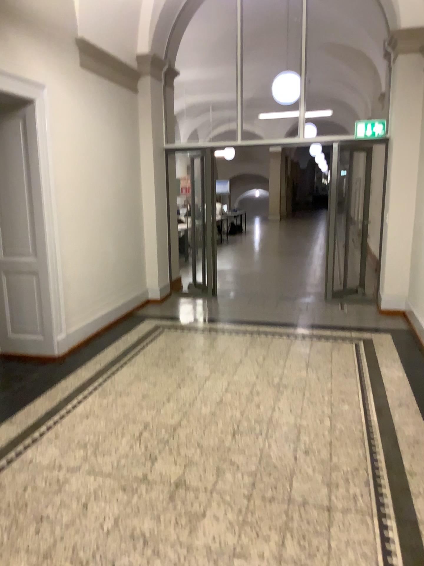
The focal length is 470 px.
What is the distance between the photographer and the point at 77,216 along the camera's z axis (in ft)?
15.6

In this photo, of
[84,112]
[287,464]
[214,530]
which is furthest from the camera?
[84,112]

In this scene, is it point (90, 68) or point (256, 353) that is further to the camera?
point (90, 68)

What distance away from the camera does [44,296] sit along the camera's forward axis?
4309 millimetres

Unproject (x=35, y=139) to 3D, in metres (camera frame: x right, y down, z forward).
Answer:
(-1.54, -1.20, 4.09)

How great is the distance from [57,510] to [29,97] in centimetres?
325

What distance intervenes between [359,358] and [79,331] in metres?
2.74

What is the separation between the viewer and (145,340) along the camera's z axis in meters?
4.72

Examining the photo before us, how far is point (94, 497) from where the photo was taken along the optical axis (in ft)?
7.78

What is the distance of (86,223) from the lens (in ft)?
16.2

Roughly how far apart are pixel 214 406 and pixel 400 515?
1.42m

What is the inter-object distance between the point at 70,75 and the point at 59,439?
341 centimetres

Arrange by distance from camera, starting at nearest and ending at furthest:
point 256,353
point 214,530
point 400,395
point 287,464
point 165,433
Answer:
point 214,530 < point 287,464 < point 165,433 < point 400,395 < point 256,353

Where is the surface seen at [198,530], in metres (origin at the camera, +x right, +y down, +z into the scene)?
(-0.06, 1.16, 2.14)

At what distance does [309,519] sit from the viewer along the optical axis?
2.19 metres

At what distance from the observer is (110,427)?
121 inches

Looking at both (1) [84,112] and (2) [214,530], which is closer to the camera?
(2) [214,530]

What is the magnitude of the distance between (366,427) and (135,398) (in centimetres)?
163

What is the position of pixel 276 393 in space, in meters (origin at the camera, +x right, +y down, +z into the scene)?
(0.49, 0.88, 3.51)

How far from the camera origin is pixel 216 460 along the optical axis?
268cm

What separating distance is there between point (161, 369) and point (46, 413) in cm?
105

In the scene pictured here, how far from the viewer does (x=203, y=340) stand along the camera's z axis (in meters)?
4.67
